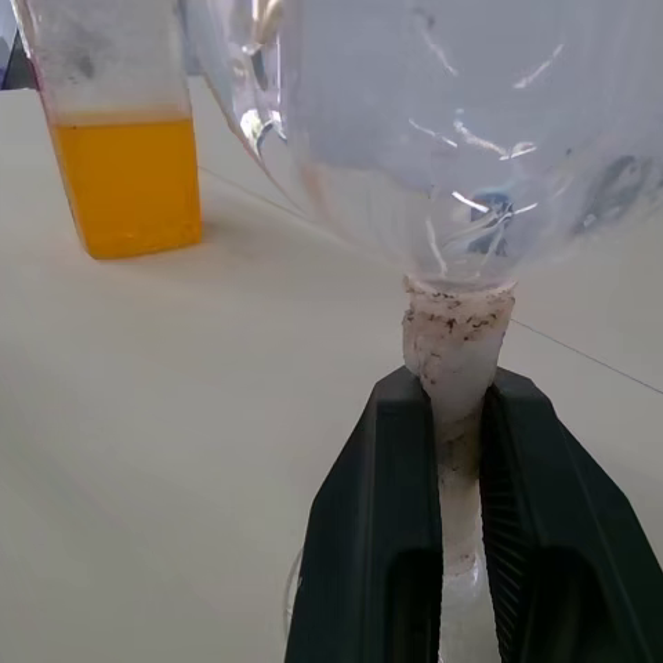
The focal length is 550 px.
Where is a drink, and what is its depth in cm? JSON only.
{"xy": [129, 171], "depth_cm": 23.9}
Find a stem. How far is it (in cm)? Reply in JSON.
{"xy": [455, 330], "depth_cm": 7.4}
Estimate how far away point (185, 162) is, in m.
0.25
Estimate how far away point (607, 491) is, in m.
0.07
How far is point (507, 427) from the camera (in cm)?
7.2
